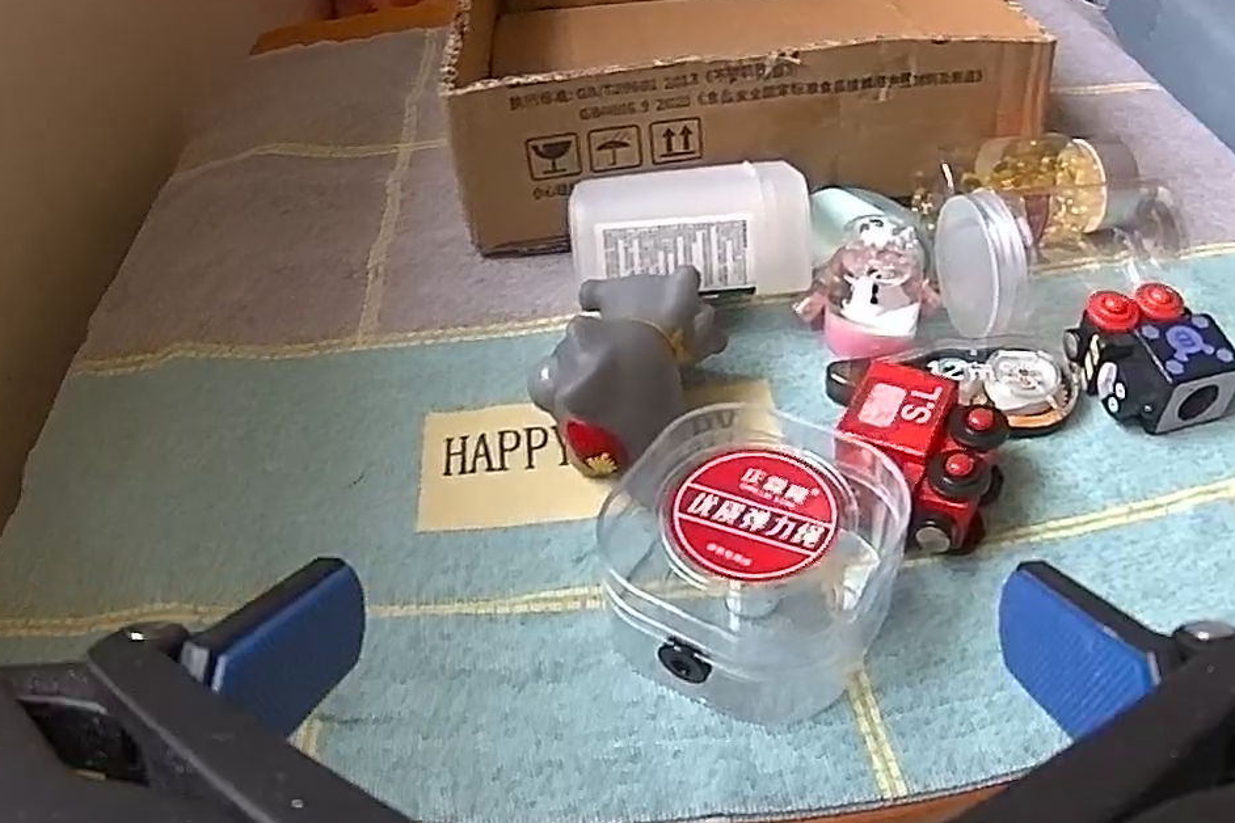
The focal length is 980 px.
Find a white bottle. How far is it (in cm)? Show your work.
Location: (742, 218)
Edges: (571, 238), (809, 226)
Size in pixels = √((809 − 571)² + (238 − 226)²) = 238 px
Real size ≈ 8.2 cm
Distance = focal length × real size / size in pixels = 980 × 8.2 / 238 = 33.8 cm
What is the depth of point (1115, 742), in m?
0.07
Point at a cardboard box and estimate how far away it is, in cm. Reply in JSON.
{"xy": [603, 39], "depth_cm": 53.7}
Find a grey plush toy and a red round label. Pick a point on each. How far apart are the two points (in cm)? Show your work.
Grey plush toy: at (611, 376), depth ≈ 27.7 cm
Red round label: at (749, 513), depth ≈ 24.6 cm
Difference in the image plane ≈ 5.0 cm
Depth difference = 27.7 − 24.6 = 3.1 cm
Total distance = √(difference in the image plane² + depth difference²) = √(5.0² + 3.1²) = 5.9 cm
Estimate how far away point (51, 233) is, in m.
0.43
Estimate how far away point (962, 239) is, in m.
0.33
